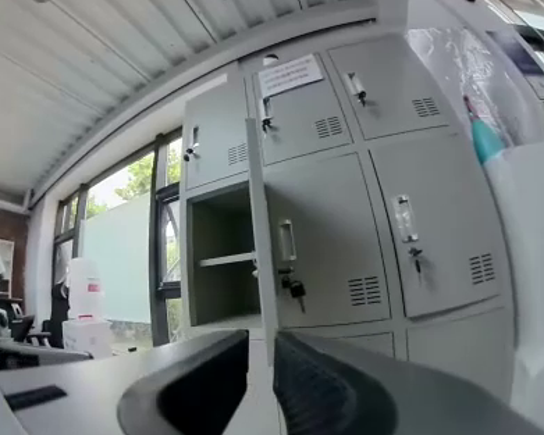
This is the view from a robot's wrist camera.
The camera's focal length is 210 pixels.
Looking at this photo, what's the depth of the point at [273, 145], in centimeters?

The distance from the camera to the point at [273, 145] is 62.4 centimeters.

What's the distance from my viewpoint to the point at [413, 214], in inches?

Measured from the camera, the point at [413, 214] is 17.7 inches away.

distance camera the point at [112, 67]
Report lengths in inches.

The z-distance from the camera to the point at [112, 67] is 54.9 inches.

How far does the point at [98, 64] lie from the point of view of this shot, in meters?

From the viewpoint of this photo, the point at [98, 64] is 1.308 meters away.

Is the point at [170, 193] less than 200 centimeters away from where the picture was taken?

yes

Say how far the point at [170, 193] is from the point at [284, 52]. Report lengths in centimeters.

The straight-line distance between the point at [170, 193] and the point at [284, 52] is 146.0 centimeters.

